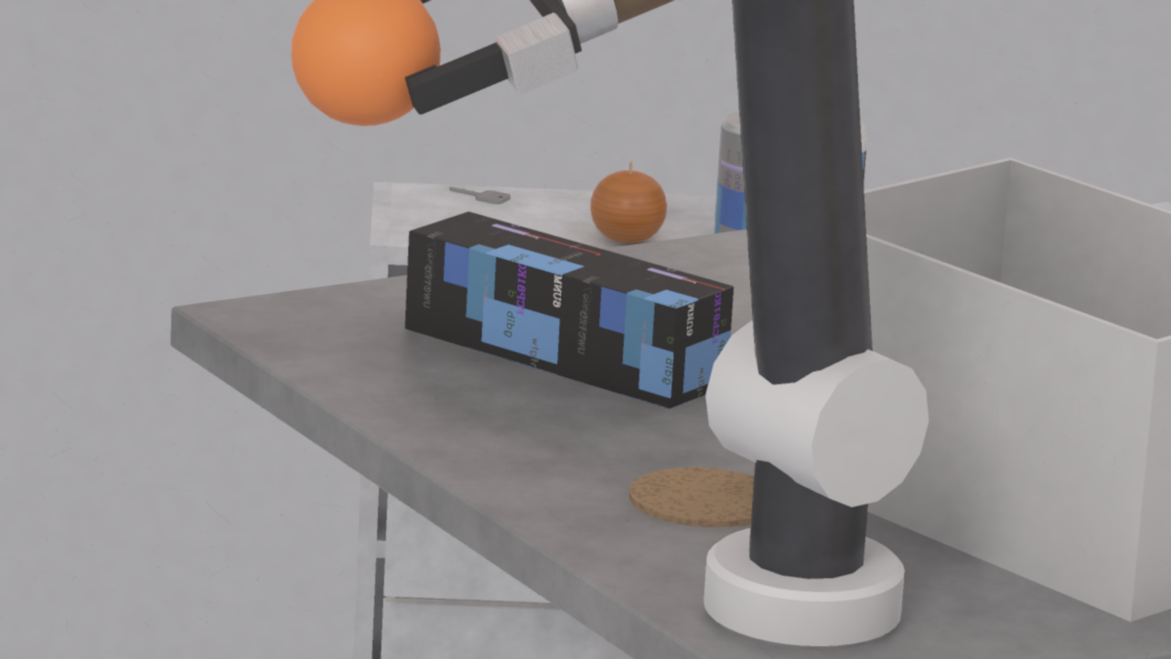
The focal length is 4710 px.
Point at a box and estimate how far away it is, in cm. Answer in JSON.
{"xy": [567, 307], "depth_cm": 305.0}
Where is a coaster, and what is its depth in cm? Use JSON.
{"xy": [695, 496], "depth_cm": 285.8}
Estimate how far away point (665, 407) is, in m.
3.02
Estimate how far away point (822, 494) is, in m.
2.62
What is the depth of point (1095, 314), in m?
2.96
